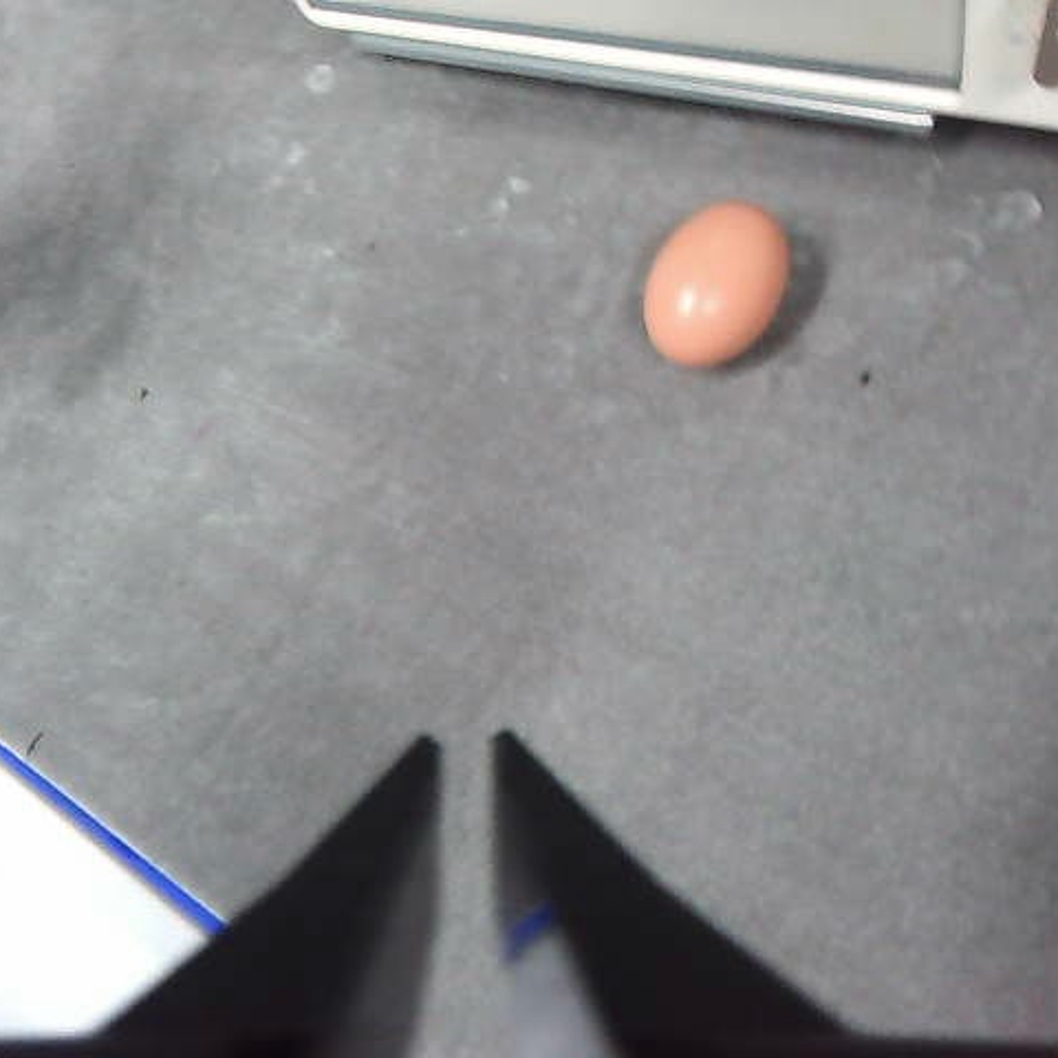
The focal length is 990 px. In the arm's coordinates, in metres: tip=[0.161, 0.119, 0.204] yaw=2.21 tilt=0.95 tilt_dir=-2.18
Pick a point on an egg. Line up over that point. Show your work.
Egg: pixel (715, 285)
Going straight down, the gripper lands at: (736, 947)
Gap right in the image ≈ 0.025 m, ignoring height (the point only appears left of the landing spot because of the viewpoint)
Gap up in the image ≈ 0.192 m
Image right, in the arm's axes = (cos(yaw), sin(yaw)) = (cos(2.21), sin(2.21)) = (-0.597, 0.803)
Image up, in the arm's axes = (-sin(yaw), cos(yaw)) = (-0.803, -0.597)
Move = gap right × image right + gap up × image up = 0.025 × (-0.597, 0.803) + 0.192 × (-0.803, -0.597) = (-0.169, -0.095) m
Goal = tip + move = (0.161, 0.119) + (-0.169, -0.095) = (-0.008, 0.024) m
Distance to move = √((-0.169)² + (-0.095)²) = 0.194 m
Already lined up (within 0.02 m)? 0.194 ≥ 0.02, so no
